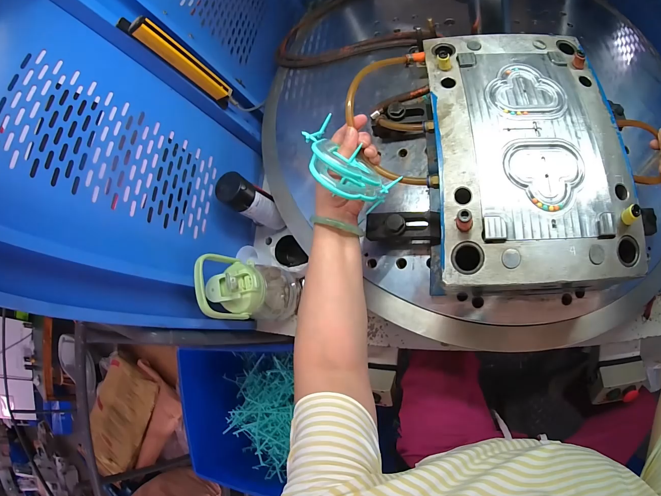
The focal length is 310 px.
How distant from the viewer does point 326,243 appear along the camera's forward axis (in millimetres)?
400

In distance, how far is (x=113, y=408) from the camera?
56.03 inches

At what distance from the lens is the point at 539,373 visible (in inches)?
33.08

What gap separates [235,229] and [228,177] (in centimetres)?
18.3

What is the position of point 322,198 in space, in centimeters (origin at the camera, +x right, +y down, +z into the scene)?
(-1.1, -6.6, 40.7)

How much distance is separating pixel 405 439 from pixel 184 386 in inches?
33.95

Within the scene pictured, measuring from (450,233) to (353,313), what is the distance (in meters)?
0.155

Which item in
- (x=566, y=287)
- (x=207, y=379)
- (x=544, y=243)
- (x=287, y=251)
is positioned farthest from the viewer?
(x=207, y=379)

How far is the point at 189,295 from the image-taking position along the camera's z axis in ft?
1.681

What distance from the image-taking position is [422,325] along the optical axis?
1.516 ft

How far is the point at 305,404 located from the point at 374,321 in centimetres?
31.4

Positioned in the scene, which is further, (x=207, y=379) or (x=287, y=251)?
(x=207, y=379)

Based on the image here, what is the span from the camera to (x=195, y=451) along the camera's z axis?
3.046 ft

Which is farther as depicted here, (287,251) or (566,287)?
(287,251)

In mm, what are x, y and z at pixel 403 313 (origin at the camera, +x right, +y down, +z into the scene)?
(115, 104, 478)

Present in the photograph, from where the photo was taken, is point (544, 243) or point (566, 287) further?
point (566, 287)

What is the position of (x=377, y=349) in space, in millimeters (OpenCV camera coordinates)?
(103, 227, 661)

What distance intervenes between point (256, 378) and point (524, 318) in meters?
0.940

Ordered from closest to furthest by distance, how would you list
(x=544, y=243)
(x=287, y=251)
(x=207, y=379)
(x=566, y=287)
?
(x=544, y=243), (x=566, y=287), (x=287, y=251), (x=207, y=379)

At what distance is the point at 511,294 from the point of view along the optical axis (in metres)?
0.414

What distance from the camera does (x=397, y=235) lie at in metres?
0.455

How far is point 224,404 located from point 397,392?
0.759 m

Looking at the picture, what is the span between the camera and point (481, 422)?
1.632 ft
